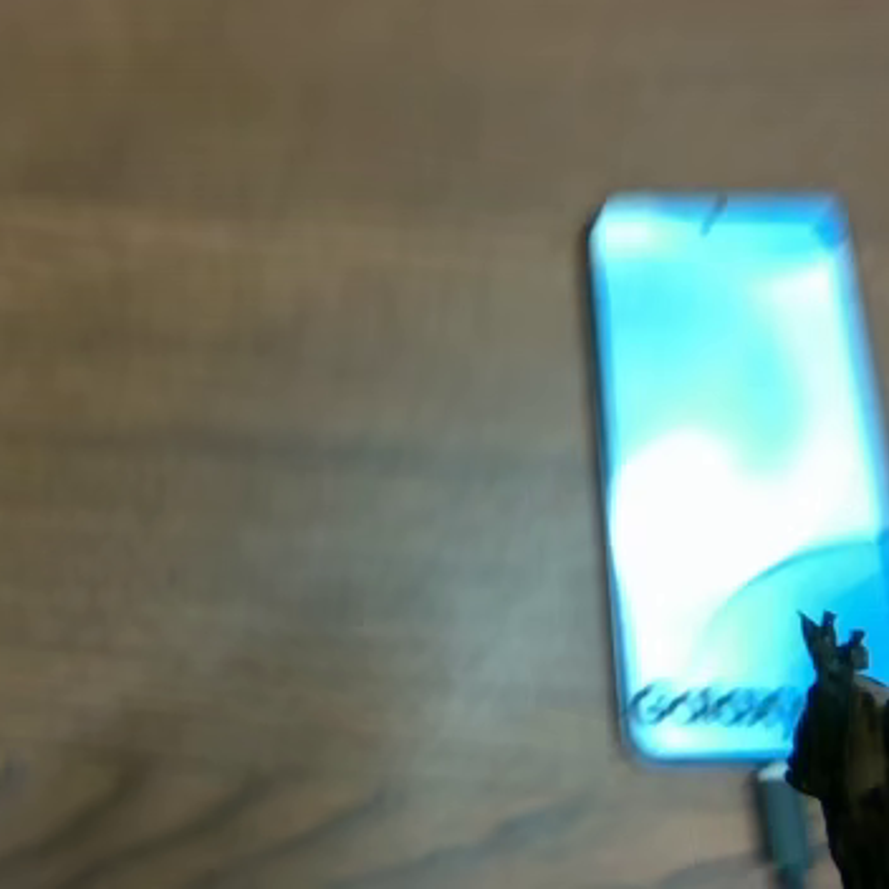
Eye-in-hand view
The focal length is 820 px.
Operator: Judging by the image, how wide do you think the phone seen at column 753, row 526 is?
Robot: approximately 8.3 cm
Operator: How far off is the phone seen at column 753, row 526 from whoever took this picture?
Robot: approximately 22.2 cm
